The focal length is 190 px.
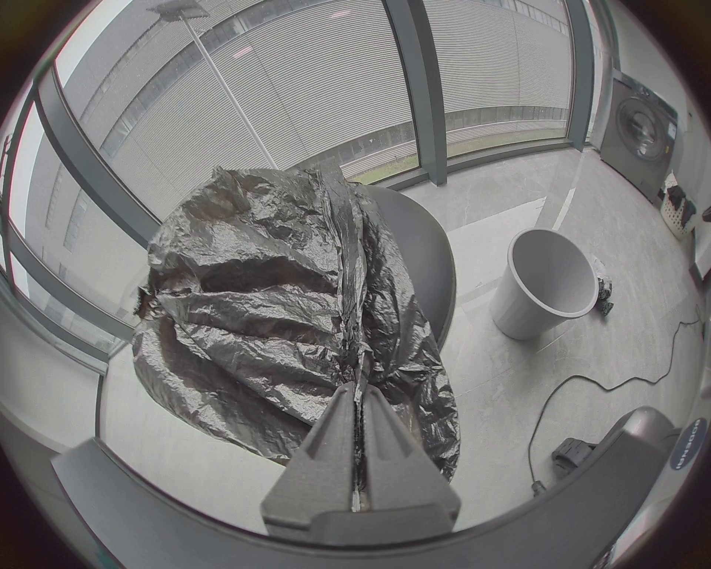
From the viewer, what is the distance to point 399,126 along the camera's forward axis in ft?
2.428

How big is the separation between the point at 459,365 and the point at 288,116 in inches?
42.61

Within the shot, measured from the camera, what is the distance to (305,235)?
0.163 m

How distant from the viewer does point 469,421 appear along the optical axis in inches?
15.02

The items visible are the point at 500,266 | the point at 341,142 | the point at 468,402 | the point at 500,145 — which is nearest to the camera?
the point at 468,402

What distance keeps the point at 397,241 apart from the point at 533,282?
0.556 metres

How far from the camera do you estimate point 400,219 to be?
6.89 inches

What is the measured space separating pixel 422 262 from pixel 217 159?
38.84 inches

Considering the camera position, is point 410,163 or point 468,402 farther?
point 410,163

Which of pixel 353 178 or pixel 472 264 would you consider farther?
pixel 353 178

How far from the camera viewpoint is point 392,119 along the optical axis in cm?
71.1

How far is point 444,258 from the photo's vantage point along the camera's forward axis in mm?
147

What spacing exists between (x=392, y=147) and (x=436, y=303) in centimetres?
99.8

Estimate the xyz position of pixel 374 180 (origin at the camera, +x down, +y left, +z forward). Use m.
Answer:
(-0.568, -0.099, 0.959)

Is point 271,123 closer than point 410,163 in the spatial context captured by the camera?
Yes

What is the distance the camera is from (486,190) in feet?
2.523

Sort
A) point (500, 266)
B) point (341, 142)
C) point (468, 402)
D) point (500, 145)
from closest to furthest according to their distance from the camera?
point (468, 402) < point (500, 266) < point (341, 142) < point (500, 145)

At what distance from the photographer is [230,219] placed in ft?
0.445

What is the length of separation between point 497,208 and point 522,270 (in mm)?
435

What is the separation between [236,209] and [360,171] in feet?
3.052

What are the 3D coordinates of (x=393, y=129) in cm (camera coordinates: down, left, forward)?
(-74.4, -18.1, 75.0)

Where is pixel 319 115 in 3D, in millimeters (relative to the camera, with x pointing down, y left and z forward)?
(-712, 155, 633)

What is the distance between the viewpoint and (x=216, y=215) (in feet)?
0.413
